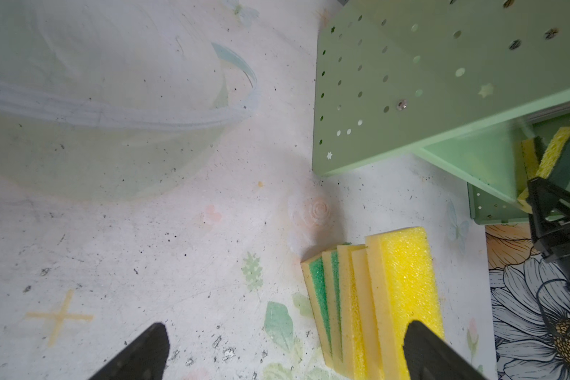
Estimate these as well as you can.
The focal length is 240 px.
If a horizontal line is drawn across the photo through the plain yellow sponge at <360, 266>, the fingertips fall below it.
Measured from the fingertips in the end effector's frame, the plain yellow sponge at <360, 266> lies 6.9 centimeters to the right, 6.5 centimeters down and 11.3 centimeters forward.
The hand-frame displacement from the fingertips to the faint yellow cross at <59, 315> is 14.8 centimeters to the left, 4.8 centimeters down and 5.1 centimeters forward.
